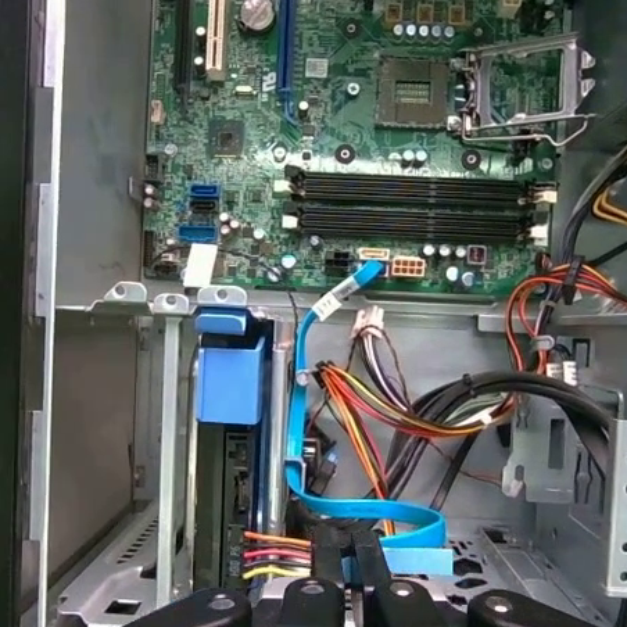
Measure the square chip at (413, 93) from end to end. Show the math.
True span ≈ 4.2 cm
Opposite edges: (377, 91), (447, 95)
Apparent span = √((447 - 377)² + (95 - 91)²) = 70 px
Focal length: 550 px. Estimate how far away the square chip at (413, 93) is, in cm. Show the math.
Distance from the camera = focal length · true span / apparent span = 550 · 4.2 / 70 = 33.0 cm
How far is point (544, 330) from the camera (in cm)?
31.3
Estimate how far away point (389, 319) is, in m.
0.342
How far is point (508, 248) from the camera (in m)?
0.328
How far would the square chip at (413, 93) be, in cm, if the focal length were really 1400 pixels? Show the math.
Distance from the camera = focal length · true span / apparent span = 1400 · 4.2 / 70 = 84.0 cm
